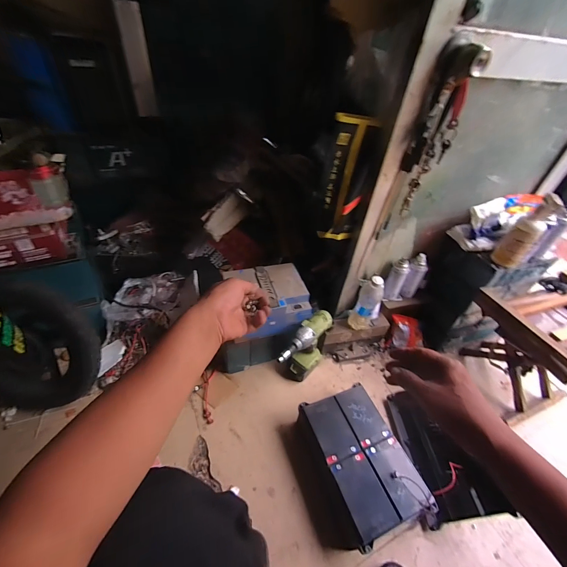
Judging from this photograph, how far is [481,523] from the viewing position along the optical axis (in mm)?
720

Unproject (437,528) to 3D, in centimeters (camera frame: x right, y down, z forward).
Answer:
(37.6, 59.6, 69.4)

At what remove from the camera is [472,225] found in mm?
873

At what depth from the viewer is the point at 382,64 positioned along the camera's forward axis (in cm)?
81.7

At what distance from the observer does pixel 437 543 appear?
0.678 meters

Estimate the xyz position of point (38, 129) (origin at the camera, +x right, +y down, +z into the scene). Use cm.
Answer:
(-64.9, -40.8, 75.6)

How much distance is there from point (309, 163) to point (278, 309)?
486mm

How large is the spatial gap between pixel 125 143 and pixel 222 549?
3.761 ft

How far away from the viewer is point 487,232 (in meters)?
0.915

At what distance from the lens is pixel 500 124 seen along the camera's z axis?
755 mm

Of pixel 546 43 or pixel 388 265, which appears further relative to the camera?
pixel 388 265

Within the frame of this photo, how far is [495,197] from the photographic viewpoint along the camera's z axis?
36.82 inches

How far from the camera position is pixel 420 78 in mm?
571

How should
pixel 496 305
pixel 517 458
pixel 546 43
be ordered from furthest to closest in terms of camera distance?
pixel 496 305
pixel 546 43
pixel 517 458

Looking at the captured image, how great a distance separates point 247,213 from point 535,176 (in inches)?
37.76

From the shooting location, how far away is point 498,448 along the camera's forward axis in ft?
0.980

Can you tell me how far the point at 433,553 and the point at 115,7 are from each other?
1.631m

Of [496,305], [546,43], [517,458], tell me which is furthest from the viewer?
[496,305]

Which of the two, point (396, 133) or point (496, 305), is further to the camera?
point (496, 305)

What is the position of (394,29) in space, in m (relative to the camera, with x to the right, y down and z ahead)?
(0.319, -0.730, 0.819)

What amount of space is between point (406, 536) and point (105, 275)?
1.109 m

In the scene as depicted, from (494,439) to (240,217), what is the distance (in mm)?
801

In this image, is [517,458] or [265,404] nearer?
[517,458]
